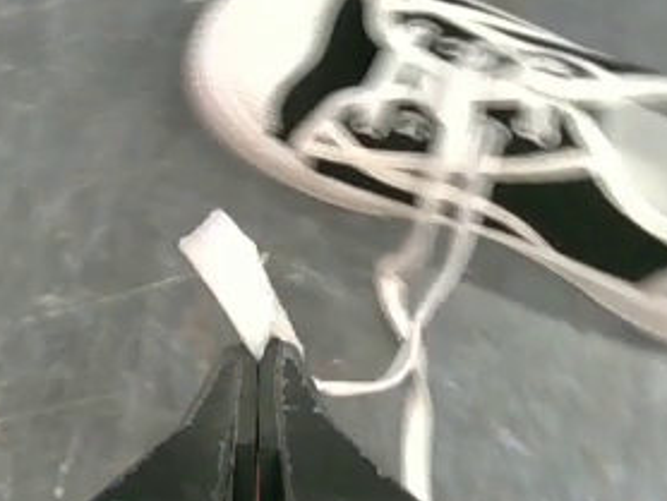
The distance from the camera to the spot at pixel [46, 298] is 0.379 m.
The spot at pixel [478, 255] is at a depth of 0.382 m.
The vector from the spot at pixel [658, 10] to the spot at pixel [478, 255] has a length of 0.129 m.
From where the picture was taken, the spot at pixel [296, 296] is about 0.379 m away.
